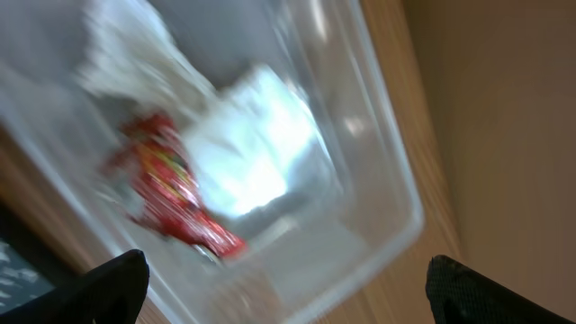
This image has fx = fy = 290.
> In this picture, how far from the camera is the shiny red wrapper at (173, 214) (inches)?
8.4 in.
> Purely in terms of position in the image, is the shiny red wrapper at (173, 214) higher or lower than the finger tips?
Higher.
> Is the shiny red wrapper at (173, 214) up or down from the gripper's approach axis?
Down.
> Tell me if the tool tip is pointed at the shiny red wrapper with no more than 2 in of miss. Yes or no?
No.
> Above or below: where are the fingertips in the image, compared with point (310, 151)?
Below.
